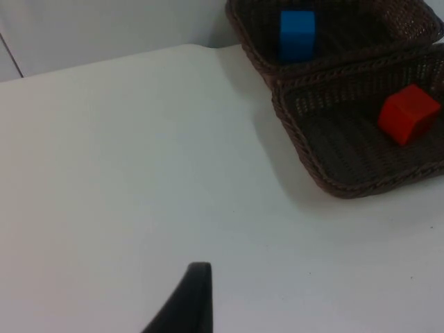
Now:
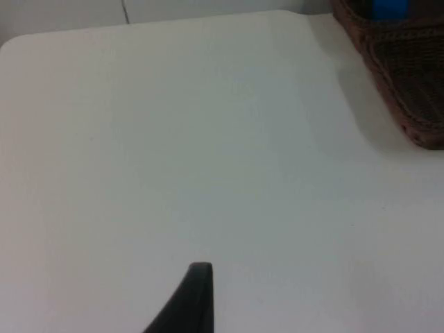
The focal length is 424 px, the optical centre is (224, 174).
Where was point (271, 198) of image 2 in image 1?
hidden
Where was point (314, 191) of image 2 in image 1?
[243, 264]
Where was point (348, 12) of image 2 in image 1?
[256, 58]
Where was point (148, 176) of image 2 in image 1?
[66, 272]
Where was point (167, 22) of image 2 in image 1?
[67, 69]
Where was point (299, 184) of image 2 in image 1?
[227, 258]
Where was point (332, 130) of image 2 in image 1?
[254, 186]
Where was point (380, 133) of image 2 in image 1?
[301, 185]
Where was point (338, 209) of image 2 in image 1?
[269, 282]
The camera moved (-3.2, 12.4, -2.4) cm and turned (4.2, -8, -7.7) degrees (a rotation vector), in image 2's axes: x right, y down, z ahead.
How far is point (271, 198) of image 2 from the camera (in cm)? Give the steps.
Match in image 1: hidden, so can't triangulate
Depth by eye ≈ 48.9 cm
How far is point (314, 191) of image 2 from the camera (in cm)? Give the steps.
Match in image 1: (243, 264)
Lens distortion: small
Without the rotation = (243, 264) rotated by (-4.2, 8, 7.7) degrees = (289, 304)
Parallax in y = 304 - 191 = 113 px
Pixels from centre = 304 - 174 = 130 px
Depth = (focal length × move down - pixels from centre × move ahead) / parallax = (424 × 12.4 - 130 × (-2.4)) / 113 = (5257.6 - (-312)) / 113 = 5569.6 / 113 = 49.3 cm
